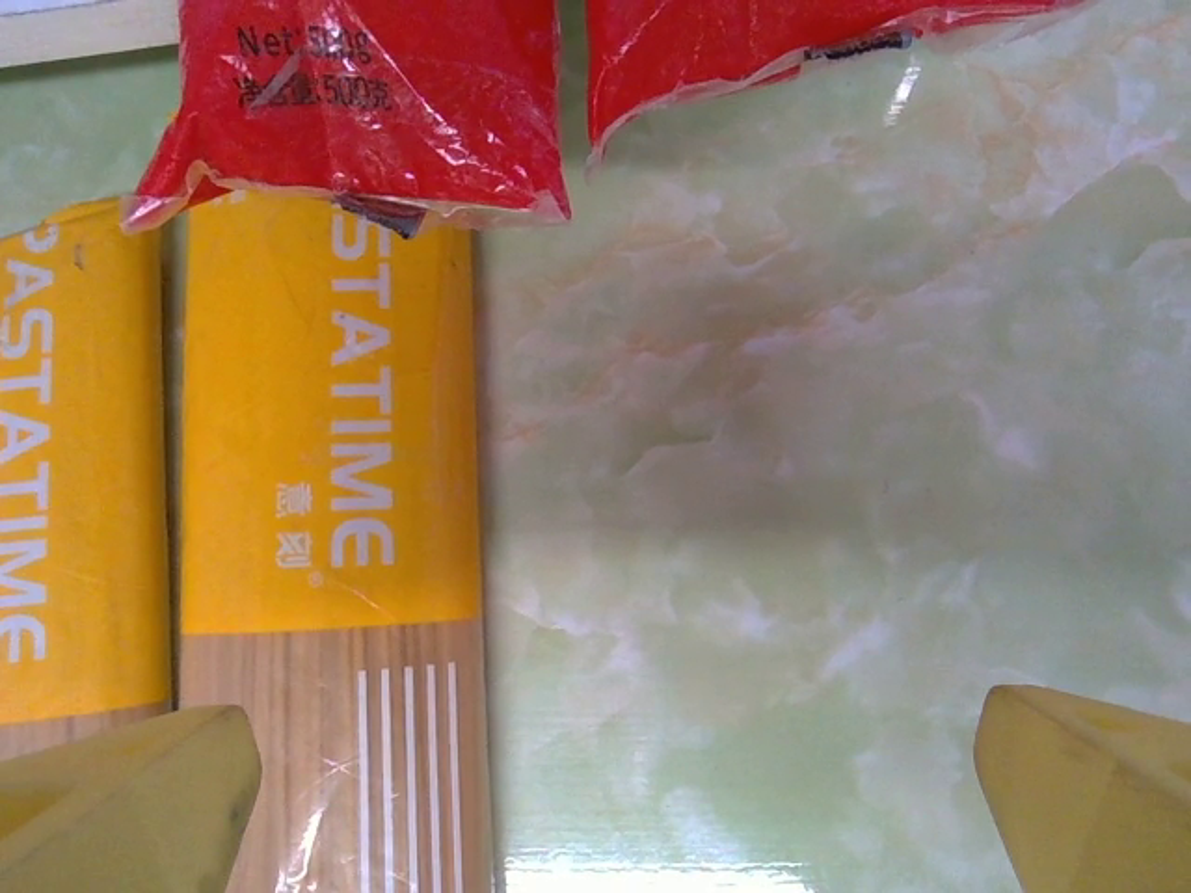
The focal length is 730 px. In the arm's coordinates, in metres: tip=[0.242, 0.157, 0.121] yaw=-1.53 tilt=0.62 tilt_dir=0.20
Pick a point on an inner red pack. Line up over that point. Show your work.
Inner red pack: at (378, 103)
Spot straight below the gripper: (656, 646)
Gap right in the picture ≈ -0.043 m
Gap up in the picture ≈ 0.107 m
Picture right, in the arm's axes = (cos(yaw), sin(yaw)) = (cos(-1.53), sin(-1.53)) = (0.041, -0.999)
Picture up, in the arm's axes = (-sin(yaw), cos(yaw)) = (0.999, 0.041)
Move = gap right × picture right + gap up × picture up = -0.043 × (0.041, -0.999) + 0.107 × (0.999, 0.041) = (0.105, 0.047) m
Target = tip + move = (0.242, 0.157) + (0.105, 0.047) = (0.347, 0.204) m
Length of the move = √(0.105² + 0.047²) = 0.115 m
Lined up to begin with (within 0.02 m)? 0.115 ≥ 0.02, so no
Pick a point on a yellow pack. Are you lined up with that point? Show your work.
Yellow pack: at (84, 596)
Spot straight below the gripper: (656, 646)
Gap right in the picture ≈ -0.152 m
Gap up in the picture ≈ 0.017 m
Picture right, in the arm's axes = (cos(yaw), sin(yaw)) = (cos(-1.53), sin(-1.53)) = (0.041, -0.999)
Picture up, in the arm's axes = (-sin(yaw), cos(yaw)) = (0.999, 0.041)
Move = gap right × picture right + gap up × picture up = -0.152 × (0.041, -0.999) + 0.017 × (0.999, 0.041) = (0.011, 0.153) m
Target = tip + move = (0.242, 0.157) + (0.011, 0.153) = (0.253, 0.310) m
Length of the move = √(0.011² + 0.153²) = 0.153 m
Lined up (within 0.02 m)? 0.153 ≥ 0.02, so no
